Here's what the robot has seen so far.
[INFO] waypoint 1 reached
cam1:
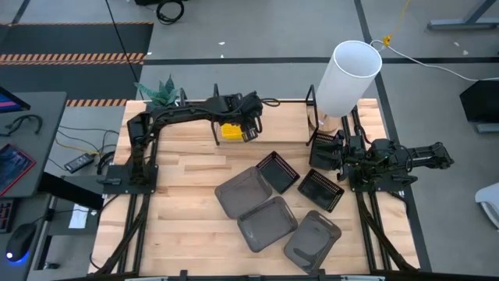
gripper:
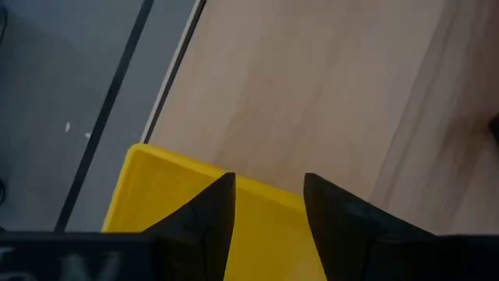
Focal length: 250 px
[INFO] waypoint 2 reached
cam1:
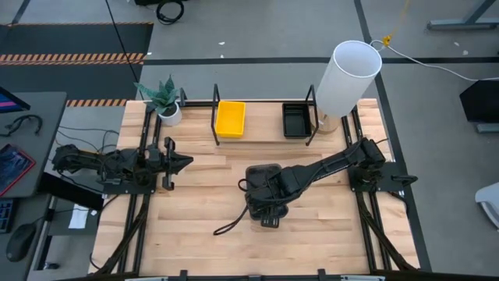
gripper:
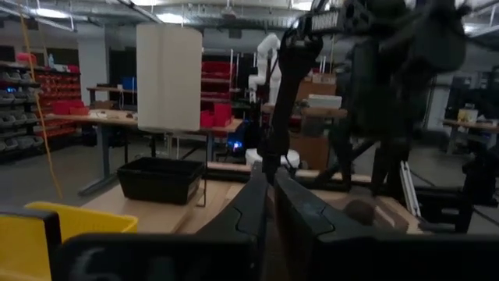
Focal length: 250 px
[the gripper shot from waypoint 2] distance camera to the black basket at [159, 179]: 54.9 centimetres.
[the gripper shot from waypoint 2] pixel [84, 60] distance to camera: 469.2 centimetres.
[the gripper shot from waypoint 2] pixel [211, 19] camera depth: 437.6 centimetres.
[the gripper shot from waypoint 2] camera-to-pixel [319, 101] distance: 223.1 centimetres.
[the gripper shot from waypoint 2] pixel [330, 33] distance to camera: 46.0 centimetres.
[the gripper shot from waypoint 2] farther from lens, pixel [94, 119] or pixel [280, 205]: Pixel [94, 119].
